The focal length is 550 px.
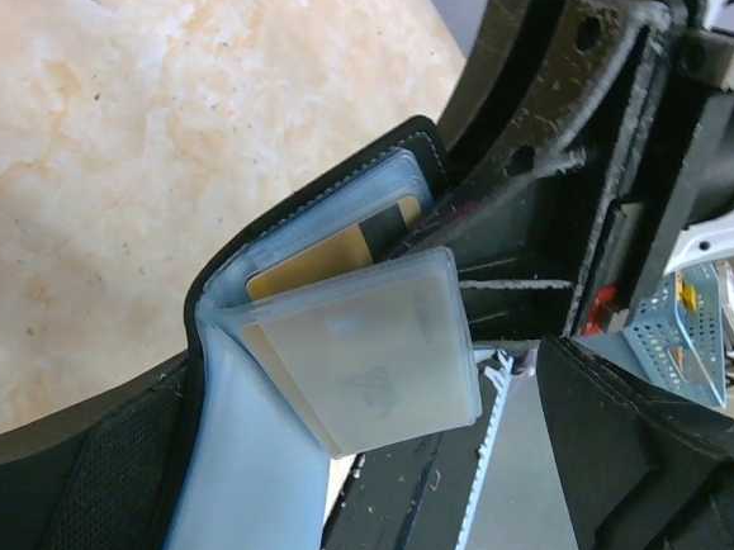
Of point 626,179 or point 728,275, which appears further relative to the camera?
point 728,275

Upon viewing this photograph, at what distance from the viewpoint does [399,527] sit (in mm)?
375

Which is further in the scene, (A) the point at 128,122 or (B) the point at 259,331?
(A) the point at 128,122

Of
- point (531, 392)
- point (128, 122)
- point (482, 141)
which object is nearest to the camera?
point (482, 141)

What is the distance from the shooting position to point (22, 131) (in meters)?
0.263

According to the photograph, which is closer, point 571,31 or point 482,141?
point 571,31

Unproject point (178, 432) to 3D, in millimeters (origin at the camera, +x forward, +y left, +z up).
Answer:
(120, 41, -34)

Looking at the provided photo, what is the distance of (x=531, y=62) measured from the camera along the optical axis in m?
0.155

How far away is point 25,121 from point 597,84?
25.9 centimetres

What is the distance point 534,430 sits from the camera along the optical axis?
535 millimetres

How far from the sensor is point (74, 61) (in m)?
0.290

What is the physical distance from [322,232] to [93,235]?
17.6cm

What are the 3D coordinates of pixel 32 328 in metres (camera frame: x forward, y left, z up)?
(0.246, 0.149, -0.024)

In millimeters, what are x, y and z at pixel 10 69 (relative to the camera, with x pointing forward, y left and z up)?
(266, 170, 99)

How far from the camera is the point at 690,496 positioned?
7.6cm

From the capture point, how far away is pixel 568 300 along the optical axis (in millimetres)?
164

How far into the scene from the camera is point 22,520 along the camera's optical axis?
0.224 ft

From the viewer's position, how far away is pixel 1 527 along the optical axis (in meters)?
0.065

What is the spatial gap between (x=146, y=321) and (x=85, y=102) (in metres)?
0.119

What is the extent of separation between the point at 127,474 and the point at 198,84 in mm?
300

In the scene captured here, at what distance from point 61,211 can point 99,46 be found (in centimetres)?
10.0

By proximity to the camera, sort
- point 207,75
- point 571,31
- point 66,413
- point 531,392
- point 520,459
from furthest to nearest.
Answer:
point 531,392 → point 520,459 → point 207,75 → point 571,31 → point 66,413

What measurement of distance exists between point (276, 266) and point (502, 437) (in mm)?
401
